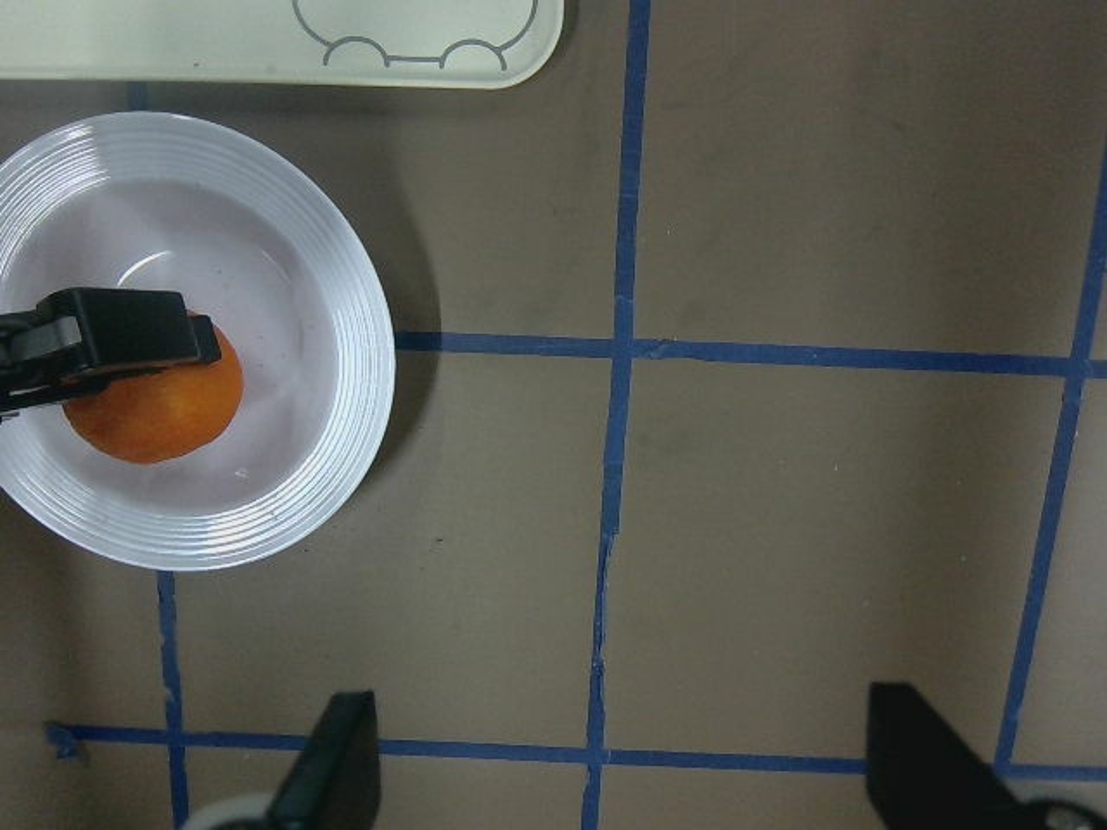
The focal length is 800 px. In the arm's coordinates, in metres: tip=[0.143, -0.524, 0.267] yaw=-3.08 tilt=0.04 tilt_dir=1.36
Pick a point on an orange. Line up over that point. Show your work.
Orange: pixel (147, 419)
Going straight down, the gripper lands at: (586, 447)
Error right in the picture ≈ -0.195 m
Error up in the picture ≈ 0.030 m
Picture right, in the arm's axes = (cos(yaw), sin(yaw)) = (cos(-3.08), sin(-3.08)) = (-0.998, -0.062)
Picture up, in the arm's axes = (-sin(yaw), cos(yaw)) = (0.062, -0.998)
Move = error right * picture right + error up * picture up = -0.195 * (-0.998, -0.062) + 0.030 * (0.062, -0.998) = (0.196, -0.018) m
Goal = tip + move = (0.143, -0.524) + (0.196, -0.018) = (0.339, -0.542) m
Length of the move = sqrt(0.196^2 + (-0.018)^2) = 0.197 m
Lined up before the move (within 0.02 m)? 0.197 >= 0.02, so no
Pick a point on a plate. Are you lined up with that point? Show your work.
Plate: pixel (128, 199)
Going straight down, the gripper lands at: (586, 447)
Error right in the picture ≈ -0.215 m
Error up in the picture ≈ 0.130 m
Picture right, in the arm's axes = (cos(yaw), sin(yaw)) = (cos(-3.08), sin(-3.08)) = (-0.998, -0.062)
Picture up, in the arm's axes = (-sin(yaw), cos(yaw)) = (0.062, -0.998)
Move = error right * picture right + error up * picture up = -0.215 * (-0.998, -0.062) + 0.130 * (0.062, -0.998) = (0.223, -0.116) m
Goal = tip + move = (0.143, -0.524) + (0.223, -0.116) = (0.366, -0.640) m
Length of the move = sqrt(0.223^2 + (-0.116)^2) = 0.251 m
Lined up (within 0.02 m)? 0.251 >= 0.02, so no
